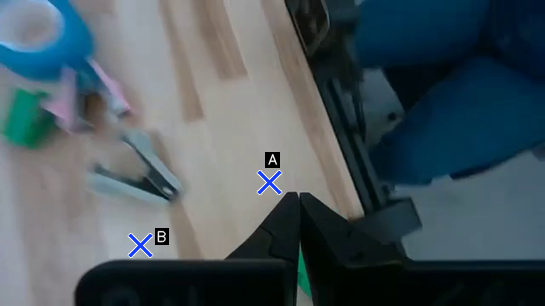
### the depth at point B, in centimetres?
18.9 cm

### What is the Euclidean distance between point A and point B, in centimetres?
10.1 cm

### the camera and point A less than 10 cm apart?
no

